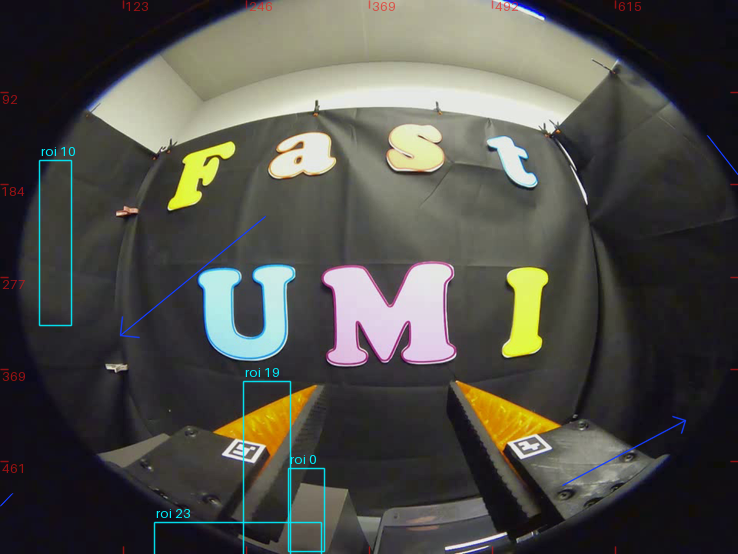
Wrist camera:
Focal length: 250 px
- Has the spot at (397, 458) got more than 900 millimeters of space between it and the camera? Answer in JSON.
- {"estimate": false}
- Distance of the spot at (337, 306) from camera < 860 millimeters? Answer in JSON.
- {"estimate": true}
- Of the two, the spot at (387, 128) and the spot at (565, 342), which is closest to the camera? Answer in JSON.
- {"estimate": "spot at (565, 342)"}
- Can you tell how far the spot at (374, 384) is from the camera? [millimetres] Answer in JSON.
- {"estimate_mm": 516}
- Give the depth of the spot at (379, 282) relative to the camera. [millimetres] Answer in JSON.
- {"estimate_mm": 548}
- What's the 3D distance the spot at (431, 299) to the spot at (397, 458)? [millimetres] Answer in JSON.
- {"estimate_mm": 489}
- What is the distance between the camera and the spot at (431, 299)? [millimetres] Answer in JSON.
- {"estimate_mm": 540}
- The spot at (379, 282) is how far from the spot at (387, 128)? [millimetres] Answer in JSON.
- {"estimate_mm": 528}
